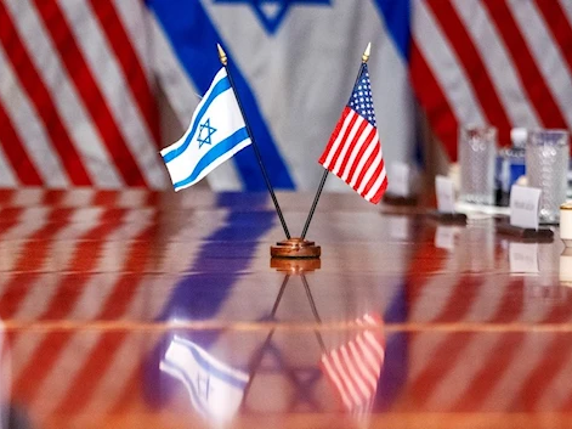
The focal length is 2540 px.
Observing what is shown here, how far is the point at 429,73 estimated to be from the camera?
402 inches

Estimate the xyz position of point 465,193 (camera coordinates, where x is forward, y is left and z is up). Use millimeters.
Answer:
(6935, -490, 56)

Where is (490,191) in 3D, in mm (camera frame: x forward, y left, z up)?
(6827, -548, 62)

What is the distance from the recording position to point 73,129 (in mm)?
9955

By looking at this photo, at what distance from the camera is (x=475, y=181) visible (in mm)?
6827

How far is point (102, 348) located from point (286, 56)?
23.3ft

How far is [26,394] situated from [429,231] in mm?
3321

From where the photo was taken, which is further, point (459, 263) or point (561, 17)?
point (561, 17)

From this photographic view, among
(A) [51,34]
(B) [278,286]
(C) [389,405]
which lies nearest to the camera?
(C) [389,405]

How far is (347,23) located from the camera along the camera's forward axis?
992cm

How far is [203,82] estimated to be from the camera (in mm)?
9865

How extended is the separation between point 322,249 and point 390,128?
17.4 ft

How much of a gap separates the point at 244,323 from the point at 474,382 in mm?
651

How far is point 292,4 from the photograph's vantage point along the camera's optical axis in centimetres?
988

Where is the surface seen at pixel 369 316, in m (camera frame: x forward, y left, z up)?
(3.27, -0.11, -0.13)

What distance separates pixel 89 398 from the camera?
7.82 feet

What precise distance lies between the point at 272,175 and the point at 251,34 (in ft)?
1.93

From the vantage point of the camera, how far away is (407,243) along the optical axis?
5152 mm

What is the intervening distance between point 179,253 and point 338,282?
0.85 metres

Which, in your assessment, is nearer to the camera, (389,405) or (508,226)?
(389,405)

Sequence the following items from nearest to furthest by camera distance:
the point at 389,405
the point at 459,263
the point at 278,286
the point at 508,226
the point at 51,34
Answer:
1. the point at 389,405
2. the point at 278,286
3. the point at 459,263
4. the point at 508,226
5. the point at 51,34

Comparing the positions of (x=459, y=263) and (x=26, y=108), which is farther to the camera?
(x=26, y=108)

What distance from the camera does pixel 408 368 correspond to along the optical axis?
2650 mm
